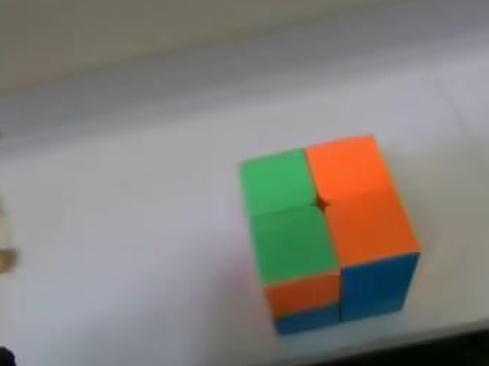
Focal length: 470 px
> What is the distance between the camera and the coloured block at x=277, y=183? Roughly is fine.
Estimated at 17 centimeters.
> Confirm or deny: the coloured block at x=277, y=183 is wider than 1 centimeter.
yes
